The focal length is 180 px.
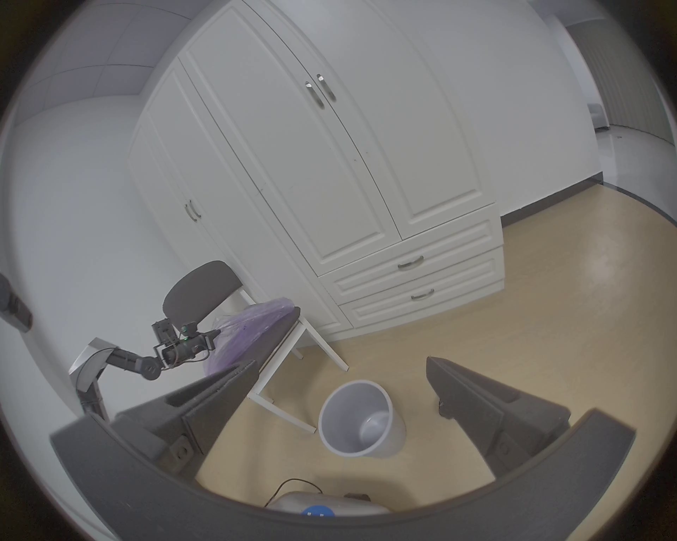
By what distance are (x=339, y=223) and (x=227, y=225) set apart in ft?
1.73

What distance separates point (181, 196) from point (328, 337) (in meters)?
1.14

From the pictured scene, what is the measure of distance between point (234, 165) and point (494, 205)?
1.01m

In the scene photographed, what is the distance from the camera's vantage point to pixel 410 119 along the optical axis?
1.476ft

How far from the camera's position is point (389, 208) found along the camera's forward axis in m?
0.62

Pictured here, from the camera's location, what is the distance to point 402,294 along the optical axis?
0.80 metres

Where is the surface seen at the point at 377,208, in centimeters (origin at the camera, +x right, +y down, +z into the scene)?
(14.1, -22.5, 62.7)

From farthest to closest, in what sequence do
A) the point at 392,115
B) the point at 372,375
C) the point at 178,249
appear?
the point at 178,249 → the point at 372,375 → the point at 392,115

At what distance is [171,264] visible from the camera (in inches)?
40.57

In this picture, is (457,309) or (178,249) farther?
(178,249)

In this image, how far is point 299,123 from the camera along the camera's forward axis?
0.51m

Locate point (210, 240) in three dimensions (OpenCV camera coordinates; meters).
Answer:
(-0.662, -0.163, 0.823)

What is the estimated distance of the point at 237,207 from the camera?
0.70 metres

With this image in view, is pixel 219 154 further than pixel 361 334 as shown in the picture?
No

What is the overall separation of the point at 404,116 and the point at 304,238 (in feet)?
1.88

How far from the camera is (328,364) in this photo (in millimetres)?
947

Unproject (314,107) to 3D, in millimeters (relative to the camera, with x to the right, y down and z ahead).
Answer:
(-77, -538, 472)

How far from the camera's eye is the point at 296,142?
544mm

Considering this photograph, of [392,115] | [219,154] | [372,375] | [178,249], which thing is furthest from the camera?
[178,249]

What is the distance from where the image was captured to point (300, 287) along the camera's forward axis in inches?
34.68

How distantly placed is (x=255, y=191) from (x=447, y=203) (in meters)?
0.73

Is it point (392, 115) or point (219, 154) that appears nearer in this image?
point (392, 115)

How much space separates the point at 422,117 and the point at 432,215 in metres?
0.33
